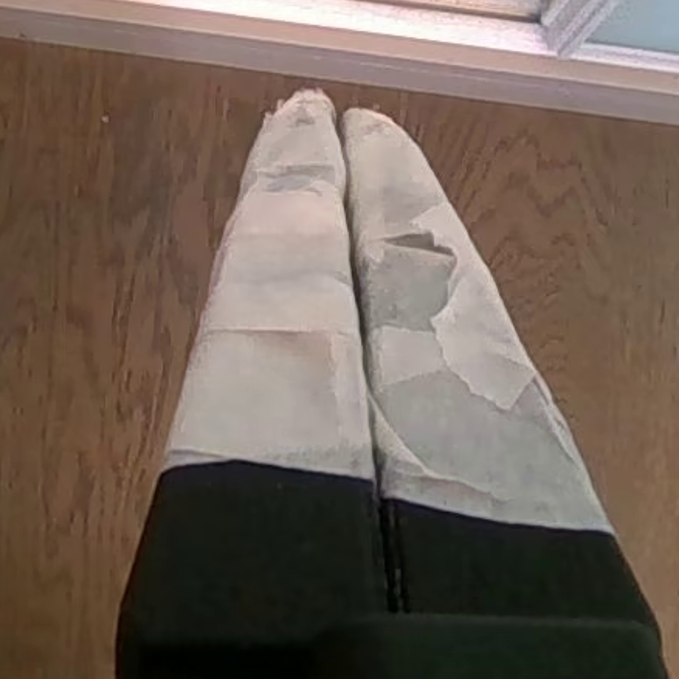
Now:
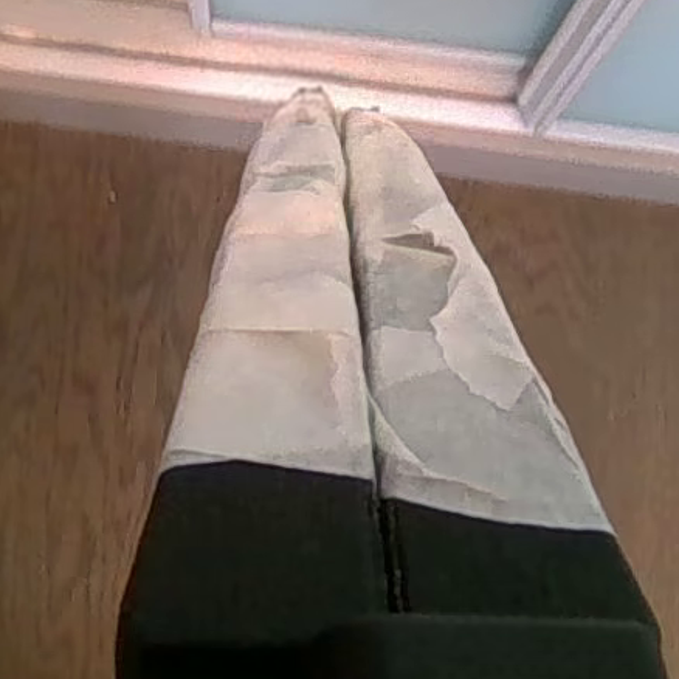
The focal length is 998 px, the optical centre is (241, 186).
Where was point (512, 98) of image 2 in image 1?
[535, 18]
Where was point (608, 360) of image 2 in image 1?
[626, 293]
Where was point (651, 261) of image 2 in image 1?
[676, 189]
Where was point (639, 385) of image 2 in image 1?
[657, 319]
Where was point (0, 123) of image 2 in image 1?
out of view
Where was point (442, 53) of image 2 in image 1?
out of view
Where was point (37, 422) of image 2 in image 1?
[30, 357]
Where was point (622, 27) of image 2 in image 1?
out of view
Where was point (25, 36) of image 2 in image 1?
out of view
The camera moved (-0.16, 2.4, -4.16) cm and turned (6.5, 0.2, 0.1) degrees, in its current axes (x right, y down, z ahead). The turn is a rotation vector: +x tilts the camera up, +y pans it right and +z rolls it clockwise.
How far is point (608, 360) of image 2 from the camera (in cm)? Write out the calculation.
In image 1: (626, 293)
Lens distortion: small
Without the rotation = (626, 293) rotated by (-6.5, -0.2, -0.1) degrees = (630, 409)
Shift in y = 409 - 360 = 49 px
Pixels from centre = 409 - 186 = 223 px
Depth = (focal length · move down - pixels from centre · move ahead) / shift = (998 · 2.4 - 223 · (-4.16)) / 49 = (2395.2 - (-927.68)) / 49 = 3322.88 / 49 = 67.8 cm
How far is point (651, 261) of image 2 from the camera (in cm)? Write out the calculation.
In image 1: (676, 189)
Lens distortion: small
Without the rotation = (676, 189) rotated by (-6.5, -0.2, -0.1) degrees = (675, 302)
Shift in y = 302 - 261 = 41 px
Pixels from centre = 302 - 186 = 116 px
Depth = (focal length · move down - pixels from centre · move ahead) / shift = (998 · 2.4 - 116 · (-4.16)) / 41 = (2395.2 - (-482.56)) / 41 = 2877.76 / 41 = 70.2 cm
